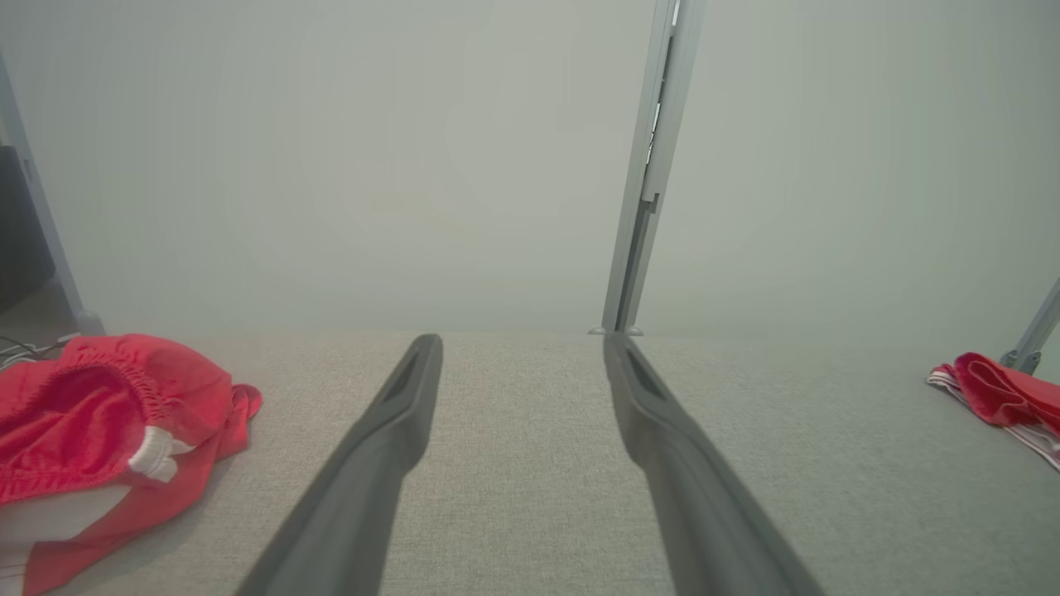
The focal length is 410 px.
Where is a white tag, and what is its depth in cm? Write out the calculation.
Pixel: (154, 454)
Edges: (148, 478), (171, 434)
Size in pixels = √((171 − 148)² + (478 − 434)²) = 50 px
Actual size ≈ 2.2 cm
Depth = focal length × actual size ÷ size in pixels = 410 × 2.2 ÷ 50 = 18.0 cm
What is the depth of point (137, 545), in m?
0.202
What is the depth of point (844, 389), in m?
0.403
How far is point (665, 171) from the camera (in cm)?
68.5
